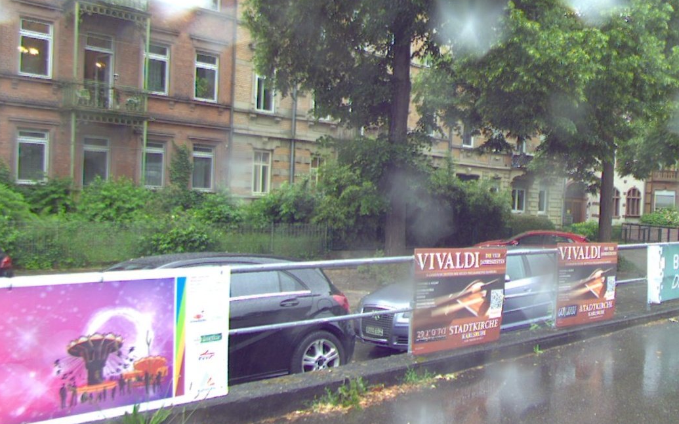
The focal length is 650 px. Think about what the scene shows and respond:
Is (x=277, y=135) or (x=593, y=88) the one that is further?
(x=277, y=135)

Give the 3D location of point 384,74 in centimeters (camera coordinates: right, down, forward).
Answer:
(115, -337, 1649)

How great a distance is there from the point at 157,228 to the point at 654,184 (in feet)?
143

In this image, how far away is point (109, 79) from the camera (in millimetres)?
25193

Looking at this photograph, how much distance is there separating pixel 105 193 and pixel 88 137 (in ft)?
12.8

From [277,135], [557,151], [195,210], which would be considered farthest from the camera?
[277,135]

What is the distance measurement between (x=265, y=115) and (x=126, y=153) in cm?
622

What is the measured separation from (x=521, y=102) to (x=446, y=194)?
14.2 meters

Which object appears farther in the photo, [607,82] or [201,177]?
[201,177]

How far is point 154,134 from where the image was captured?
26011mm

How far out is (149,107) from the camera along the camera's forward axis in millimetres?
25937

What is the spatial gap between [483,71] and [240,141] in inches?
686

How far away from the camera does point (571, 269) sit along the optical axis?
653 cm

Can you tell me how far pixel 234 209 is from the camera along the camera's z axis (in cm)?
2453

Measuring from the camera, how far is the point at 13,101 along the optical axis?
23.0 meters

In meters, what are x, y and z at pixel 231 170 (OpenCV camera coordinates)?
(-4.51, -1.71, 28.08)

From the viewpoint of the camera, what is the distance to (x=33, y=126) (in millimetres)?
23572

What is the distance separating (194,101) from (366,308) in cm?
1984

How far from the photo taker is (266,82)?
1725cm

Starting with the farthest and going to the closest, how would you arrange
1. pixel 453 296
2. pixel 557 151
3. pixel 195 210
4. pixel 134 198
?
pixel 557 151 → pixel 195 210 → pixel 134 198 → pixel 453 296

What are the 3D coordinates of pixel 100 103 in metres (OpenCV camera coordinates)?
(-8.23, -3.63, 23.45)

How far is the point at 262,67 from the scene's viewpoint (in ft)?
56.5

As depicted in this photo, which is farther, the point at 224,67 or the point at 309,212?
the point at 224,67
